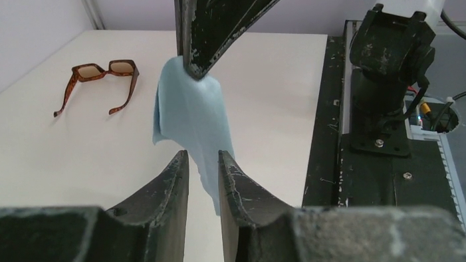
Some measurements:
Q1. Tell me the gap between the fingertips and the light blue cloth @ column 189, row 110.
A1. The light blue cloth @ column 189, row 110 is 30 millimetres away.

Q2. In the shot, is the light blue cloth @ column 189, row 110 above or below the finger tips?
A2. The light blue cloth @ column 189, row 110 appears above the finger tips in the shot.

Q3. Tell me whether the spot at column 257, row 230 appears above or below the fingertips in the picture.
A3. In the picture, the spot at column 257, row 230 is below the fingertips.

